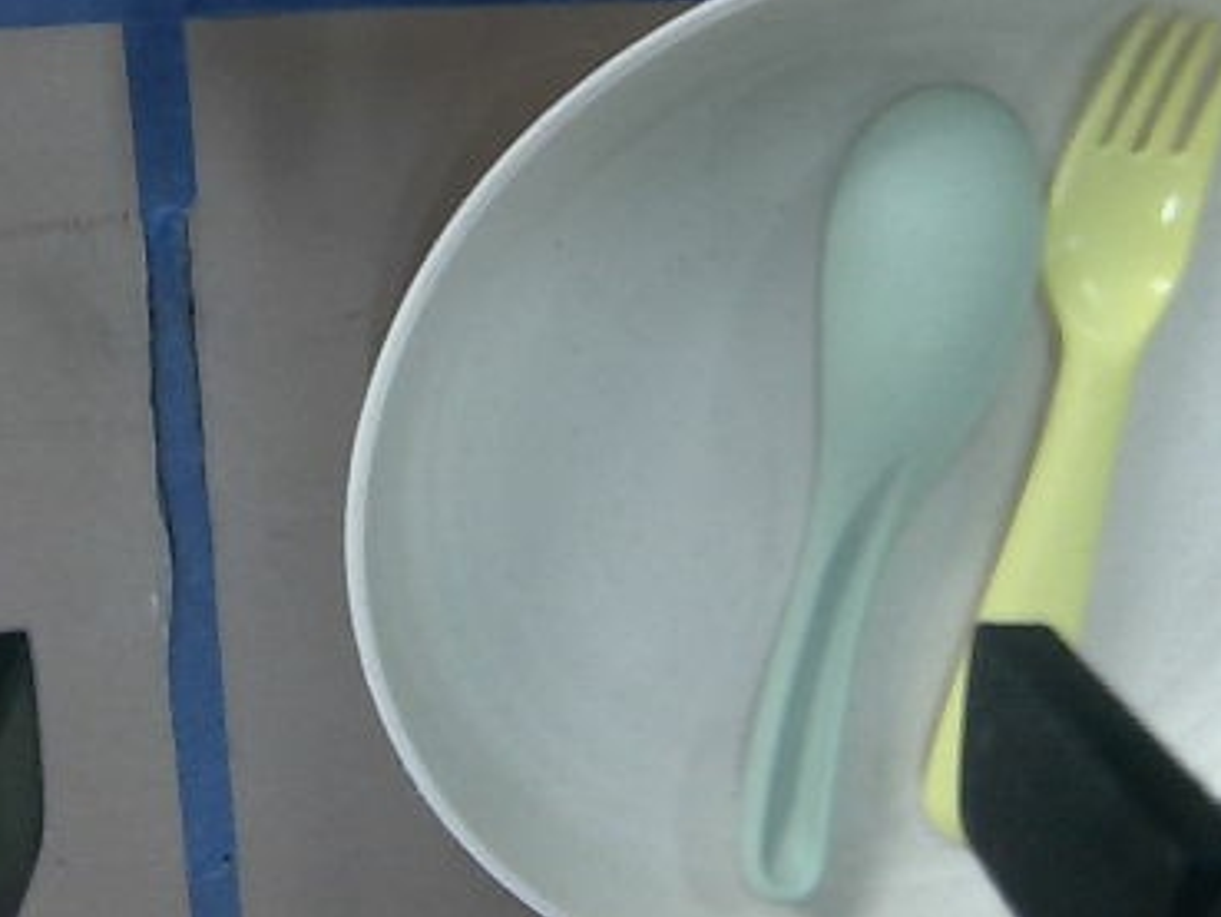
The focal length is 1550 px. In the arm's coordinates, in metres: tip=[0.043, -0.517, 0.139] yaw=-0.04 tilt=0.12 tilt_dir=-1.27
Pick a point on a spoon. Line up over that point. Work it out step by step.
Spoon: pixel (938, 203)
Going straight down, the gripper lands at: (445, 322)
Offset right in the picture ≈ 0.082 m
Offset up in the picture ≈ 0.017 m
Picture right, in the arm's axes = (cos(yaw), sin(yaw)) = (cos(-0.04), sin(-0.04)) = (0.999, -0.040)
Picture up, in the arm's axes = (-sin(yaw), cos(yaw)) = (0.040, 0.999)
Move = offset right * picture right + offset up * picture up = 0.082 * (0.999, -0.040) + 0.017 * (0.040, 0.999) = (0.083, 0.014) m
Target = tip + move = (0.043, -0.517) + (0.083, 0.014) = (0.126, -0.503) m
Distance to move = sqrt(0.083^2 + 0.014^2) = 0.084 m
Lined up before moving (within 0.02 m)? 0.084 >= 0.02, so no
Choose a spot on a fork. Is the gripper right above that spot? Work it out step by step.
Fork: pixel (1143, 153)
Going straight down, the gripper lands at: (445, 322)
Offset right in the picture ≈ 0.113 m
Offset up in the picture ≈ 0.027 m
Picture right, in the arm's axes = (cos(yaw), sin(yaw)) = (cos(-0.04), sin(-0.04)) = (0.999, -0.040)
Picture up, in the arm's axes = (-sin(yaw), cos(yaw)) = (0.040, 0.999)
Move = offset right * picture right + offset up * picture up = 0.113 * (0.999, -0.040) + 0.027 * (0.040, 0.999) = (0.114, 0.022) m
Target = tip + move = (0.043, -0.517) + (0.114, 0.022) = (0.157, -0.495) m
Distance to move = sqrt(0.114^2 + 0.022^2) = 0.116 m
Lined up (within 0.02 m)? 0.116 >= 0.02, so no
